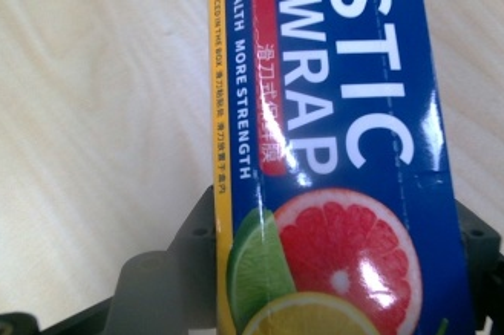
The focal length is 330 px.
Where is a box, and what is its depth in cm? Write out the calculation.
Location: (336, 138)
Endpoints: (215, 187), (451, 180)
Apparent size = √((451 - 215)² + (187 - 180)²) = 236 px
Physical size ≈ 4.5 cm
Distance = focal length × physical size / apparent size = 330 × 4.5 / 236 = 6.3 cm
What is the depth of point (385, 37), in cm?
6.7
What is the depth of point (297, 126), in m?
0.062
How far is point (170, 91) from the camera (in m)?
0.140
